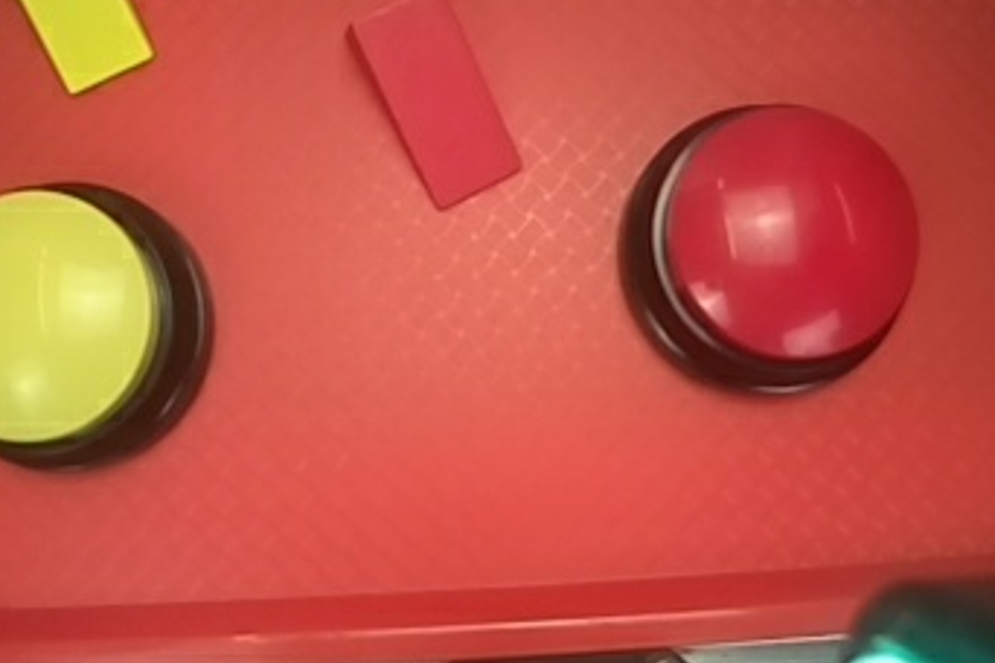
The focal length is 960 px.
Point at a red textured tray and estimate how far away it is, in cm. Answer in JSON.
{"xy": [484, 519], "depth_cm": 29.7}
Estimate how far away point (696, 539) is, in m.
0.298
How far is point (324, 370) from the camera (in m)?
0.299
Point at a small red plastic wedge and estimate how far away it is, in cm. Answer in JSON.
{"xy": [434, 100], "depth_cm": 29.3}
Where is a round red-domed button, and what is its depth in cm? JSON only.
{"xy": [781, 236], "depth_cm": 27.1}
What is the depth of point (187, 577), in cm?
29.4
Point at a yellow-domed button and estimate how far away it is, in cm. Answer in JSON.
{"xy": [45, 315], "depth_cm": 26.4}
